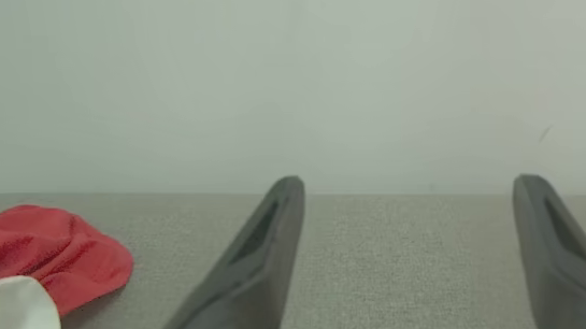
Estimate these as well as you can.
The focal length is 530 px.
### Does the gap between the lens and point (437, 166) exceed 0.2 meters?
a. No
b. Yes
b

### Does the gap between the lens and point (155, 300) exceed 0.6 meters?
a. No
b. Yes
a

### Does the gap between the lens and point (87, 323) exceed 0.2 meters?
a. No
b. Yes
b

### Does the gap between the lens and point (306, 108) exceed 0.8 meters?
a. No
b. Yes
a

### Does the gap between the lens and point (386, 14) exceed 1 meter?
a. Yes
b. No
b

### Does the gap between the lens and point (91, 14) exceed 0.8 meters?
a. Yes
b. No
b

